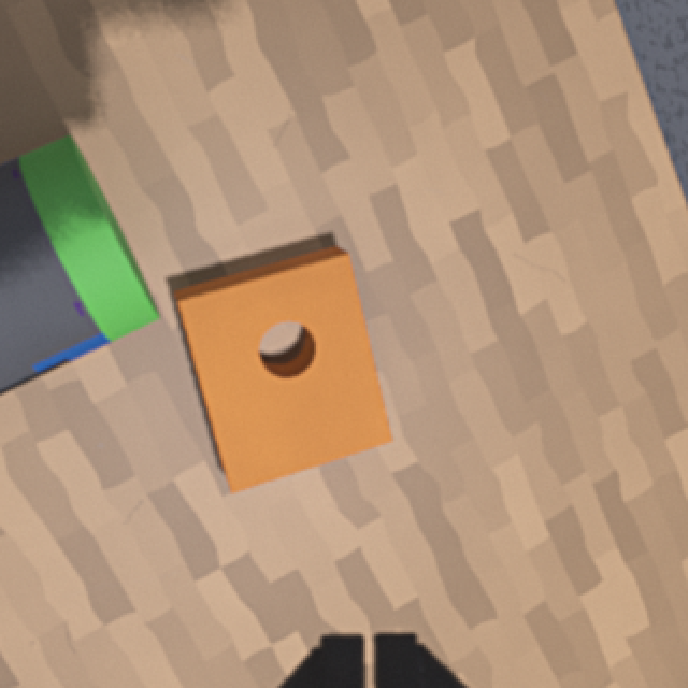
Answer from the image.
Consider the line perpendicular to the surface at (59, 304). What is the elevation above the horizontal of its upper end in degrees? ~73 degrees
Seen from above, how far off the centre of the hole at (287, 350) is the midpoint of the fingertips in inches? ~0.9 inches
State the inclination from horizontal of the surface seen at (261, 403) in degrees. ~0 degrees
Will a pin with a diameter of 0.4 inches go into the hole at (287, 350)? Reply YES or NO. YES
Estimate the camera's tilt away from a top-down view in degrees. ~20 degrees
